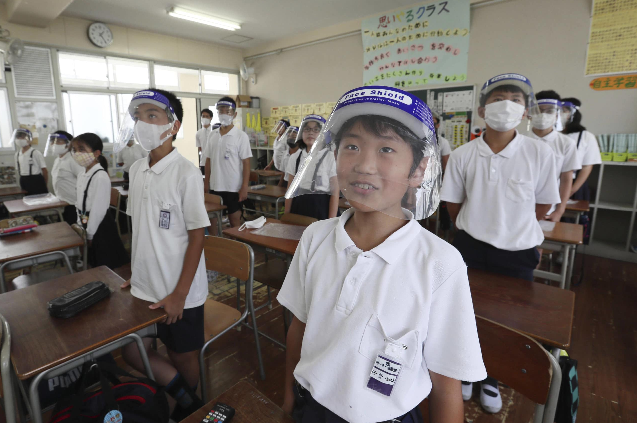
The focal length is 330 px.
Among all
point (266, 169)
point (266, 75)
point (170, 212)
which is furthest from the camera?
point (266, 75)

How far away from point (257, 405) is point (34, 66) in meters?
6.65

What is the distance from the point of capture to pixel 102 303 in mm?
1258

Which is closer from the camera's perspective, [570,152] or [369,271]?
[369,271]

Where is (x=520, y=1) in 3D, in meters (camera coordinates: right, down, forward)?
(2.44, -2.54, 4.02)

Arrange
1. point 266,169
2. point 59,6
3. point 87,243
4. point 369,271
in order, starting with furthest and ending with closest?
1. point 266,169
2. point 59,6
3. point 87,243
4. point 369,271

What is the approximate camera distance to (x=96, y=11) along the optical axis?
16.8 ft

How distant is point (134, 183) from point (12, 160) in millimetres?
5512

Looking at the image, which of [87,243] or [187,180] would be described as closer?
[187,180]

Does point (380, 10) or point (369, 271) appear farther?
point (380, 10)

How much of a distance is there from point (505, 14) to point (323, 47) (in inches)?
122

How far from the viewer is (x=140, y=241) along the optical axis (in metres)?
1.42

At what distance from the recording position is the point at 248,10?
514 centimetres

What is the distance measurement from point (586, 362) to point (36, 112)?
7.32 metres

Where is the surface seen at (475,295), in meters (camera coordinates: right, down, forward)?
(0.66, 0.35, 1.39)

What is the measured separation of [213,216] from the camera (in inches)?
128

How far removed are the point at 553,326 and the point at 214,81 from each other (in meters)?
7.78

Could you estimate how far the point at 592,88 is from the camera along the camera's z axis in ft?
12.1

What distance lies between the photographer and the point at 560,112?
3.04 meters

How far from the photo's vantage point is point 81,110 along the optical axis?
571 centimetres

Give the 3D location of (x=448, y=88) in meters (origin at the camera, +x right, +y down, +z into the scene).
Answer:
(1.84, -1.74, 4.72)

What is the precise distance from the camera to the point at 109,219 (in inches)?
102

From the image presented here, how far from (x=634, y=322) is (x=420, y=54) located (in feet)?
13.4
